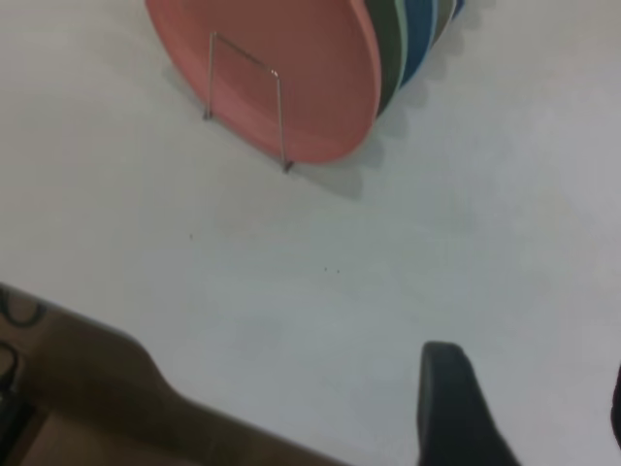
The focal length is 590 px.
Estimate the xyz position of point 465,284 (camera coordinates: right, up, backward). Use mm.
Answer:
(124, -36, -460)

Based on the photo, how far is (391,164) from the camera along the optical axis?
1.644 ft

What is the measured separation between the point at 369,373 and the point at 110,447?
0.96 m

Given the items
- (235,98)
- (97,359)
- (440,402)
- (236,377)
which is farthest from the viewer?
(97,359)

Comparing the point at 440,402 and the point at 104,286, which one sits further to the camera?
the point at 104,286

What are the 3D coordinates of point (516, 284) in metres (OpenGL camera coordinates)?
(0.165, -0.037, -0.464)

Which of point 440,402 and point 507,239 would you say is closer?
point 440,402

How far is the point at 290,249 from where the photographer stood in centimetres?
46.1

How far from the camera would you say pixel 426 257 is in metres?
0.47

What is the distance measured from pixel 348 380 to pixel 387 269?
0.09 m

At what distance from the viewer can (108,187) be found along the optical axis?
0.47 m

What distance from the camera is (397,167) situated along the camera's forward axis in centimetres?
50.0

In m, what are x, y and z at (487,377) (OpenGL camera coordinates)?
(0.132, -0.101, -0.431)

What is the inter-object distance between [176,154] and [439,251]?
0.748ft

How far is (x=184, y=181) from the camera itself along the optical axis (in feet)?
1.57

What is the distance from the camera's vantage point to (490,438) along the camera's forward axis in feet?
0.29

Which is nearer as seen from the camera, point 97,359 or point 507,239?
point 507,239

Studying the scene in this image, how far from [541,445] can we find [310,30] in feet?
1.08

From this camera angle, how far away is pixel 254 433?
1.332 feet

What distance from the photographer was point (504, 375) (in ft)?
1.42

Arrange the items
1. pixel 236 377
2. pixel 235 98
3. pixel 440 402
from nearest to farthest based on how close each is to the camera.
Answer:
pixel 440 402
pixel 236 377
pixel 235 98

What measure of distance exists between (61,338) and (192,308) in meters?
0.99

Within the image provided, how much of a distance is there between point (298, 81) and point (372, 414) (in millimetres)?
249
